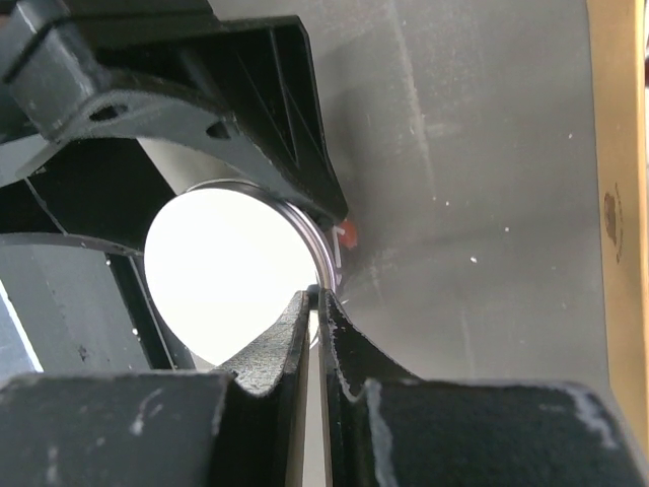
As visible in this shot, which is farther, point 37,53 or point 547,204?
point 547,204

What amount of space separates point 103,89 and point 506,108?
15.6cm

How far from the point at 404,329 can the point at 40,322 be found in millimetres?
287

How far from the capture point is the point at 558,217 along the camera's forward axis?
0.17m

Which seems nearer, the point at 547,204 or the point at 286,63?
the point at 286,63

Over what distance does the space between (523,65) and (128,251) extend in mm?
188

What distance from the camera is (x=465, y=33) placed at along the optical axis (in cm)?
16.6

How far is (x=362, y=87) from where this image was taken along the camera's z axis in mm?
187

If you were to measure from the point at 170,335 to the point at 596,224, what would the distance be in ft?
0.91

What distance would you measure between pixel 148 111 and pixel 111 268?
225 mm

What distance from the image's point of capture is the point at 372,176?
0.645 feet

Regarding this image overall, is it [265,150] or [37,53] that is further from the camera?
[265,150]

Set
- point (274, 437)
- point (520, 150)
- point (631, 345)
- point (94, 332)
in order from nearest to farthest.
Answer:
point (274, 437) → point (631, 345) → point (520, 150) → point (94, 332)

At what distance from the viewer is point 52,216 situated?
154 millimetres

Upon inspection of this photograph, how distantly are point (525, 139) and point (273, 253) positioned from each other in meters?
0.12

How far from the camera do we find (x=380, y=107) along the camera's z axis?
0.611 feet

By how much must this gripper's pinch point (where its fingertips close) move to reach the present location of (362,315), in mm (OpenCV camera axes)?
(25, 18, 72)

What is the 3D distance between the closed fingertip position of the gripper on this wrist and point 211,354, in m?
0.06

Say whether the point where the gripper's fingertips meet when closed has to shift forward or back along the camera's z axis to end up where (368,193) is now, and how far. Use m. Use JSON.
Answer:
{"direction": "forward", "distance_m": 0.051}

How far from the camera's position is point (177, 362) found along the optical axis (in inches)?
11.91

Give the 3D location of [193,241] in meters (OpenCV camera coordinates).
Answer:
(-0.052, -0.002, 0.158)

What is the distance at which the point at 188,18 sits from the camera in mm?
92

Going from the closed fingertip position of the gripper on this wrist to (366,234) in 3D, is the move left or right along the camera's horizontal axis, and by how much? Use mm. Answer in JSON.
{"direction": "right", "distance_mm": 26}

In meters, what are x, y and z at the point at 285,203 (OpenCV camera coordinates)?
(-0.015, -0.016, 0.149)

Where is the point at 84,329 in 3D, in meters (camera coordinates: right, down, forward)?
(-0.182, 0.063, 0.299)

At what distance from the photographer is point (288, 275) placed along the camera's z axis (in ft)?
0.49

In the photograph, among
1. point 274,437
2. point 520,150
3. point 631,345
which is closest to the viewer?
point 274,437
